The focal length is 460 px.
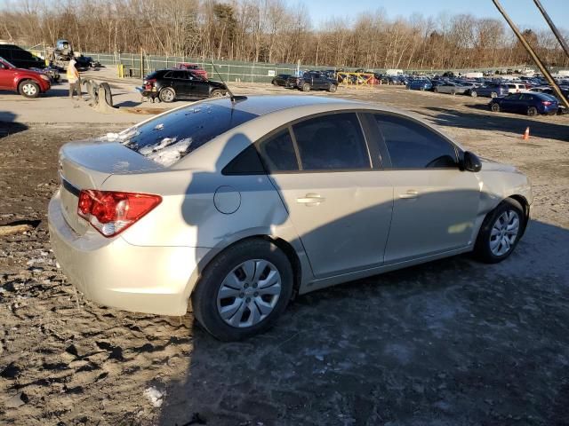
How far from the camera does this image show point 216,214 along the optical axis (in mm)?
2900

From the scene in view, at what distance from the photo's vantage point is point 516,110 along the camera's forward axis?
3062 cm

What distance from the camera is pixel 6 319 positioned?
3.32 meters

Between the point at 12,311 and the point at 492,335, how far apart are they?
359 centimetres

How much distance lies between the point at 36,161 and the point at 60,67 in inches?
1514

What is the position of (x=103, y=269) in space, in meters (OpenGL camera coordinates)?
(-1.09, -0.34, -2.79)

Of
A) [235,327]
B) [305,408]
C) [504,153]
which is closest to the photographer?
[305,408]

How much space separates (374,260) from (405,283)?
679 mm

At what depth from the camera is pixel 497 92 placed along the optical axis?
44906 millimetres

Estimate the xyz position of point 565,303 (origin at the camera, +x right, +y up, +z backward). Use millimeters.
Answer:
(2477, -794, -4078)

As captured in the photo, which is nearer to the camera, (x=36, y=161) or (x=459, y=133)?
(x=36, y=161)

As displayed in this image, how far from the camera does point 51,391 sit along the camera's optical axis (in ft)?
8.62

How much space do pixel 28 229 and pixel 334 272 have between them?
11.5 ft

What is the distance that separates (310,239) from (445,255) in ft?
5.43

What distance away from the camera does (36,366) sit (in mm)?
2838

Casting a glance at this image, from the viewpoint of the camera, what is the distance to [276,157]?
3.24 meters

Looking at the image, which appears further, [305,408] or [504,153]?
[504,153]

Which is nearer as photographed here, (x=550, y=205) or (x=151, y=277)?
(x=151, y=277)

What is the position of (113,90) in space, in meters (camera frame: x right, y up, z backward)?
(-10.33, 7.43, -27.95)

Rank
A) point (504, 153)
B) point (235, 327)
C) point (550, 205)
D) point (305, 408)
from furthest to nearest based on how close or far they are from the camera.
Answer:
point (504, 153) → point (550, 205) → point (235, 327) → point (305, 408)

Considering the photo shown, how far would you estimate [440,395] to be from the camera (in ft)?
9.17

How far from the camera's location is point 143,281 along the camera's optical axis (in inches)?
112

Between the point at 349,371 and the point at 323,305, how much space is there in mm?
851
